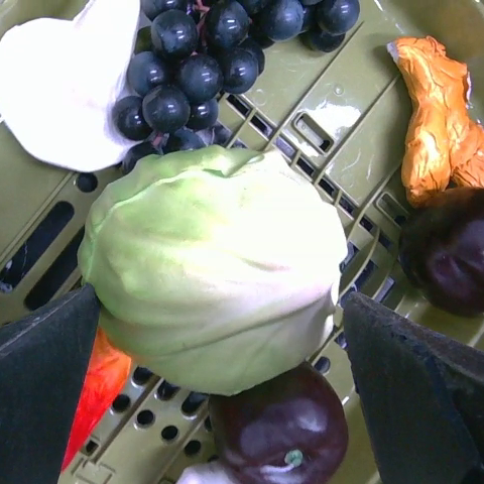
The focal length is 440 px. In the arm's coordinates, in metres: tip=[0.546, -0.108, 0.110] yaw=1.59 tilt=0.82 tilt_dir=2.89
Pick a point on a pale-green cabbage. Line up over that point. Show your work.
Pale-green cabbage: pixel (212, 252)
Going straight down, the gripper lands at: (218, 301)
Error right in the image: about -0.007 m
Error up in the image: about 0.019 m
Image right, in the arm's axes = (cos(yaw), sin(yaw)) = (cos(1.59), sin(1.59)) = (-0.019, 1.000)
Image up, in the arm's axes = (-sin(yaw), cos(yaw)) = (-1.000, -0.019)
Move = error right * image right + error up * image up = -0.007 * (-0.019, 1.000) + 0.019 * (-1.000, -0.019) = (-0.019, -0.007) m
Goal = tip + move = (0.546, -0.108) + (-0.019, -0.007) = (0.527, -0.115) m
Length of the move = sqrt((-0.019)^2 + (-0.007)^2) = 0.02025 m
Already lined up (within 0.02 m)? 0.02025 >= 0.02, so no
